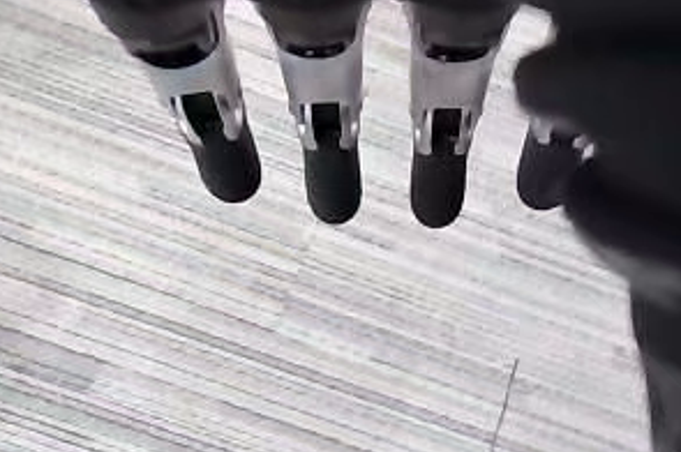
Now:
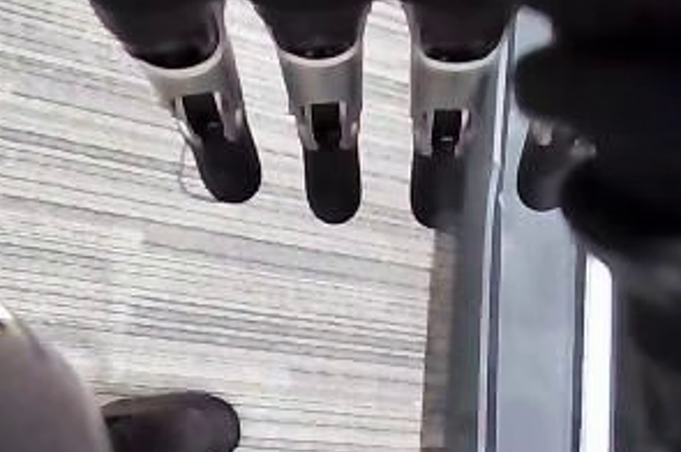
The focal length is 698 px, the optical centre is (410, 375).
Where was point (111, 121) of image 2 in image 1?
[443, 389]
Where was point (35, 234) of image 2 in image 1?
out of view
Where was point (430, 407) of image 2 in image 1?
out of view
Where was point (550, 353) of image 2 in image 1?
out of view
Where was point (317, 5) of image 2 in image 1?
on the gripper
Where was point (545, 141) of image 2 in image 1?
on the gripper
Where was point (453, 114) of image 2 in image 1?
on the gripper
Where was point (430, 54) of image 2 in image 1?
on the gripper
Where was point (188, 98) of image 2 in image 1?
on the gripper
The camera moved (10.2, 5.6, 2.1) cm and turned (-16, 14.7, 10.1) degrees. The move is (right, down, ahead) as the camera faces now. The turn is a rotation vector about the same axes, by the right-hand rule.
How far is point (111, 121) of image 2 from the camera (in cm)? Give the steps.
Same point in image 1: (443, 389)
Lens distortion: small
With the camera's turn undone = (443, 389) rotated by (16, -14.7, -10.1) degrees = (243, 198)
Shift in x = 243 - 111 = 132 px
Pixels from centre = 243 - 410 = -167 px
Depth = (focal length * move right - pixels from centre * move ahead) / shift = (698 * 10.2 - (-167) * 2.1) / 132 = (7119.6 - (-350.7)) / 132 = 7470.3 / 132 = 56.6 cm
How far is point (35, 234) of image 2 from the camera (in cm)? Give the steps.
Same point in image 1: out of view, so can't triangulate
Estimated depth ≈ 53.6 cm
